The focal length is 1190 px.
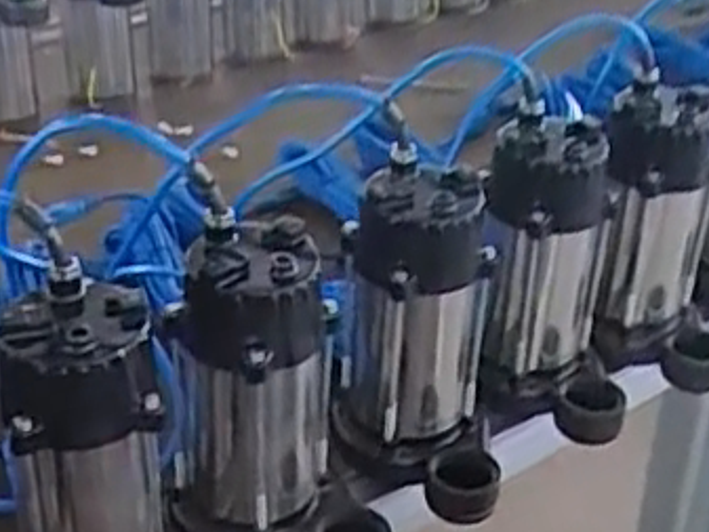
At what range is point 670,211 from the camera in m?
1.03

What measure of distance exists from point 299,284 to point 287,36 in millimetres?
1157

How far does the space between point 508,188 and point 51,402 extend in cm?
40.4

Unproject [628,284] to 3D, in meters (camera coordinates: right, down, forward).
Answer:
(0.247, 0.017, 1.070)

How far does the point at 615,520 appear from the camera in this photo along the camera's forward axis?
1423mm

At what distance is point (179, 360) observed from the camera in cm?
81.3

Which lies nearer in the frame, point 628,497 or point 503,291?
point 503,291

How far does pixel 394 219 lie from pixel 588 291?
24.1cm

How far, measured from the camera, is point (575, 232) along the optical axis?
0.95 meters

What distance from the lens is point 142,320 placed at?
71.7 cm

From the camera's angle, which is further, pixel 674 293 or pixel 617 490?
pixel 617 490

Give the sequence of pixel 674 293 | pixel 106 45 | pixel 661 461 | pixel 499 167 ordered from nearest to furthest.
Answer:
pixel 499 167, pixel 674 293, pixel 661 461, pixel 106 45

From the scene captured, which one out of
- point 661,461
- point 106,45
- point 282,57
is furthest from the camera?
point 282,57

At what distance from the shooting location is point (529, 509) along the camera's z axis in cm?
140.9

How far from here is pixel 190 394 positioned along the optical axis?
83.1 centimetres

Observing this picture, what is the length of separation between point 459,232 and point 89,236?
52.9cm

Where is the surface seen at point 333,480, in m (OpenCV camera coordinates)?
(-0.016, 0.160, 0.885)

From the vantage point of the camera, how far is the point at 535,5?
6.941ft

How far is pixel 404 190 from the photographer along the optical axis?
861 mm

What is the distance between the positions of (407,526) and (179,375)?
0.832 feet

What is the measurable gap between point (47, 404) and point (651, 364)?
0.60 meters

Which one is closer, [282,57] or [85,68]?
[85,68]

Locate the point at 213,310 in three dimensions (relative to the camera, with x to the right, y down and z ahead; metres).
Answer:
(-0.090, 0.028, 0.758)
